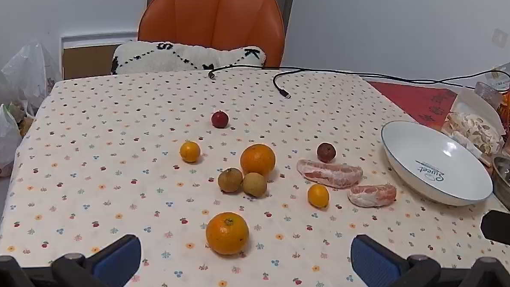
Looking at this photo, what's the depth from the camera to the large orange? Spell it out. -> Twenty-seven centimetres.
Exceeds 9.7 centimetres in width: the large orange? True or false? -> False.
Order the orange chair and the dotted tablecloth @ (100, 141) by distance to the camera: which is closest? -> The dotted tablecloth.
